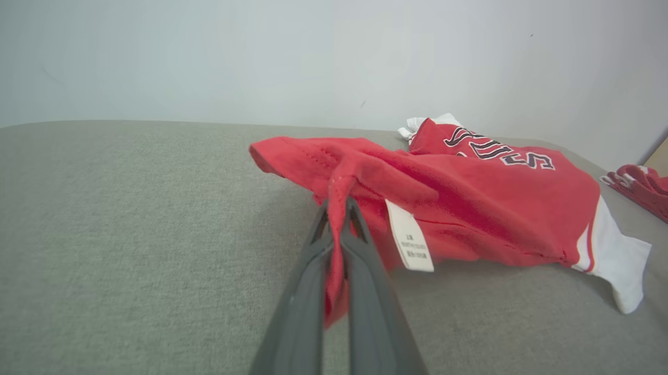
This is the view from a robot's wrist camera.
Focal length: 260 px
Estimate how far from the lens the point at (x=530, y=357) is.
~163 mm.
Seen from the camera, which is farther off, the point at (x=531, y=195) or the point at (x=528, y=121)?
The point at (x=528, y=121).
How far is the point at (x=418, y=101) from me, looking through this camera?
~615 mm.
how far away is the point at (x=77, y=138) from the camera in this shot
~287 mm.
Length of the straight line joining the point at (x=179, y=145) and the point at (x=418, y=101)?
~534 mm.
How far off is the point at (x=584, y=348) from the point at (x=77, y=138)?
~538 mm.
